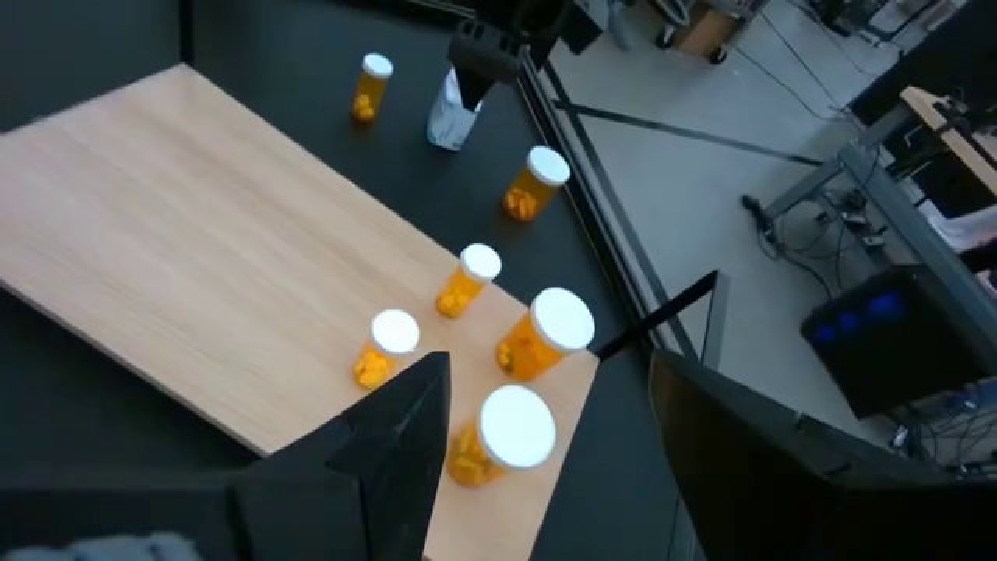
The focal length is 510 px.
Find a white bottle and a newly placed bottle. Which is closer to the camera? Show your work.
White bottle: pixel (452, 119), depth ≈ 50.6 cm
Newly placed bottle: pixel (503, 441), depth ≈ 26.2 cm
Depths: 26.2 < 50.6
Closer to the camera: newly placed bottle
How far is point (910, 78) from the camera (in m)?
3.29
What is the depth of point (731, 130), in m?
3.17
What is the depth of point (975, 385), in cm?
185.7
